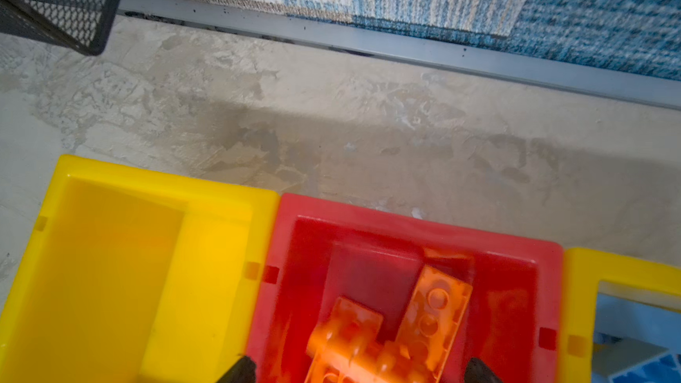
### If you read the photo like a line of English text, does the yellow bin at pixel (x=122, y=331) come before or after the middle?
Before.

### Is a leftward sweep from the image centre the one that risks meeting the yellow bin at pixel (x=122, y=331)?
Yes.

